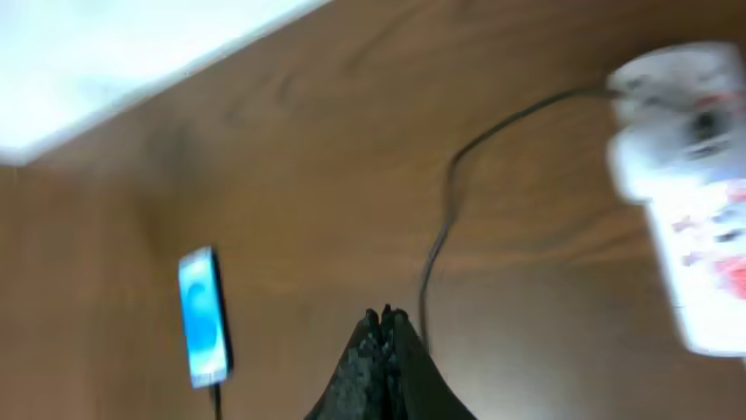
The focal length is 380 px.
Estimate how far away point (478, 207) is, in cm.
34.2
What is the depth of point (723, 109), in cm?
22.5
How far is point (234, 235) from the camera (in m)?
0.491
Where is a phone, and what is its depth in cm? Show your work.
Location: (203, 308)
Opposite edges: (196, 251), (213, 384)
Apparent span = sqrt((213 - 196)^2 + (384 - 251)^2) = 134 px
Real span ≈ 17.4 cm
Distance from the camera = focal length * real span / apparent span = 380 * 17.4 / 134 = 49.3 cm
